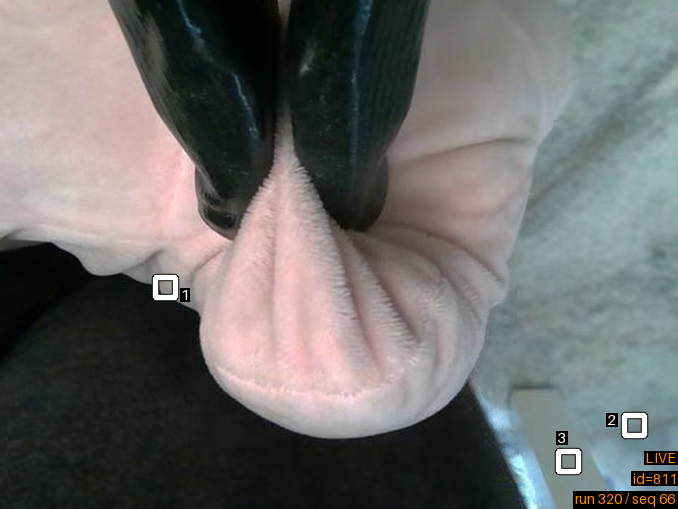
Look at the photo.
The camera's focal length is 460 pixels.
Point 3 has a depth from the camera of 0.409 m.
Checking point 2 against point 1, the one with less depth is point 1.
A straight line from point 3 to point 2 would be 0.151 m long.
